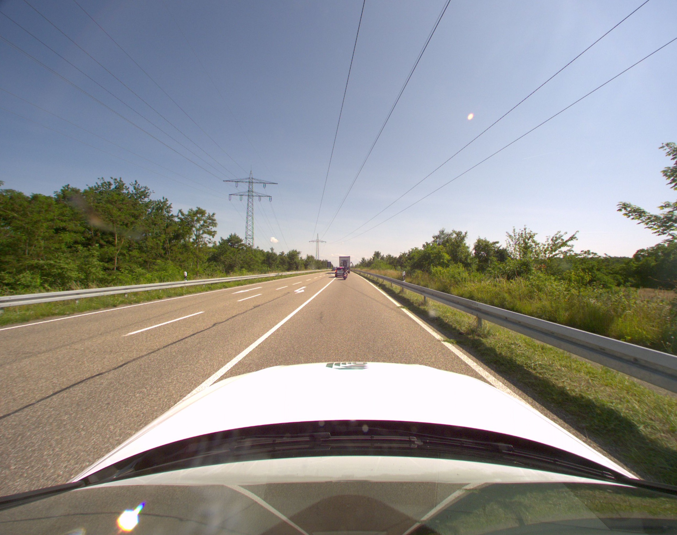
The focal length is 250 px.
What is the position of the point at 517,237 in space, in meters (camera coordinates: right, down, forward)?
(14.82, -2.36, 21.60)

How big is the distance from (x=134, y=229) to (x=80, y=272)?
934cm

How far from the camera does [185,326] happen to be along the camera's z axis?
21.9ft

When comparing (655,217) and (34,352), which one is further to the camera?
(655,217)

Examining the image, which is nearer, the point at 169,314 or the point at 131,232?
the point at 169,314

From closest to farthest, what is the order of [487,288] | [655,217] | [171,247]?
[655,217] → [487,288] → [171,247]

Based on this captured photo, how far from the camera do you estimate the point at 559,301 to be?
7.56 meters

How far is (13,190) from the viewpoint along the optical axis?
1629 centimetres

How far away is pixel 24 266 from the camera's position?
14093 millimetres

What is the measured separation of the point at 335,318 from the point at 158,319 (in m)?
5.41

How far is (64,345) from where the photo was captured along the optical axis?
515 cm

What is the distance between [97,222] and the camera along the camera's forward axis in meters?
19.3

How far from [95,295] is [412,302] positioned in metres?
12.5

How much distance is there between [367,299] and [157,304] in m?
9.06

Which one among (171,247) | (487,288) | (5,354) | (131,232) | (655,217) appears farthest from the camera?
(171,247)

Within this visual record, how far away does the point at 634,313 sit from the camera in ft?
18.9

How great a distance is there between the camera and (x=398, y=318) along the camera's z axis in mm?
7280

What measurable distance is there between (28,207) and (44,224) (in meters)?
1.11

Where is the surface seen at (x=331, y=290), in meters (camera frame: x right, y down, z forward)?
(-0.80, 1.57, 16.68)

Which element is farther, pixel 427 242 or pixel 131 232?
pixel 427 242

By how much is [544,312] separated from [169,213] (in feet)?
118

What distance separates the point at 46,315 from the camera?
7.99 m

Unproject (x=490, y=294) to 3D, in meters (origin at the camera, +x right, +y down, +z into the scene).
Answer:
(6.52, 1.25, 11.19)
